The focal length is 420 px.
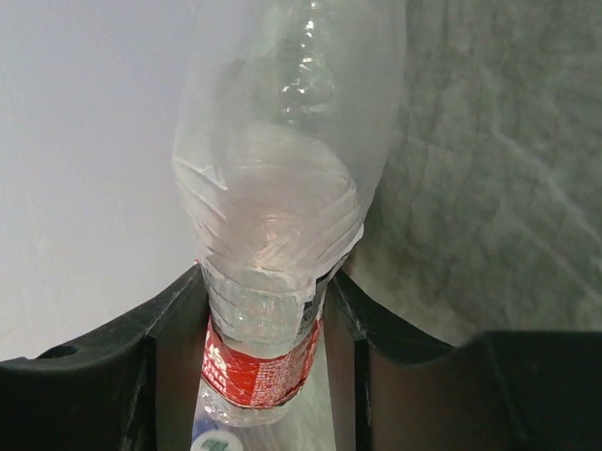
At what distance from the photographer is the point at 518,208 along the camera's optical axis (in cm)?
10.4

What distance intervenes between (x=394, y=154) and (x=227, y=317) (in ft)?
0.240

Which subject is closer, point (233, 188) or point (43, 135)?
point (233, 188)

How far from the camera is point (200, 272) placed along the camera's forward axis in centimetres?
12.9

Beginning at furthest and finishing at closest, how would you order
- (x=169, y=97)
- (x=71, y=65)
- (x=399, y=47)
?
(x=169, y=97)
(x=71, y=65)
(x=399, y=47)

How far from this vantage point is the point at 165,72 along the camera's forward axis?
19.4 centimetres

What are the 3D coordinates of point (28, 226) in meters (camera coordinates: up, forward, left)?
(0.000, 0.196, 0.131)

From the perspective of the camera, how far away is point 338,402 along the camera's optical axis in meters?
0.107

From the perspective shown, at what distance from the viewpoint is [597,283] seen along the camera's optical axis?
9.1cm

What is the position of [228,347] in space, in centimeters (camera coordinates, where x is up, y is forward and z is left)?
(-3.8, 13.1, 2.3)

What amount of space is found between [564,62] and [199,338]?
114 mm

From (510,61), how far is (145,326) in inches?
4.00

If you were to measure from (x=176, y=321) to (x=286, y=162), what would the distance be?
4.5 centimetres

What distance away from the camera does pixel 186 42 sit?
0.627 feet

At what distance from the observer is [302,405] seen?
22.6 centimetres

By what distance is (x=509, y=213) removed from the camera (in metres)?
0.106

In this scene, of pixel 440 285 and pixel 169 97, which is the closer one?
pixel 440 285

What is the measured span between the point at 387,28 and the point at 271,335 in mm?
93

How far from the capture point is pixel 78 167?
19.5cm

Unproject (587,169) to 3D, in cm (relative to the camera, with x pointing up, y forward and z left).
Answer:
(1.2, 8.9, -6.0)

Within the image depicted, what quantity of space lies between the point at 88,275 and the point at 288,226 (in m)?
0.167

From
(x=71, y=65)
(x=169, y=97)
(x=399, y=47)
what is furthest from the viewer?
(x=169, y=97)

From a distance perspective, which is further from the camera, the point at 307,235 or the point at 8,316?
the point at 8,316
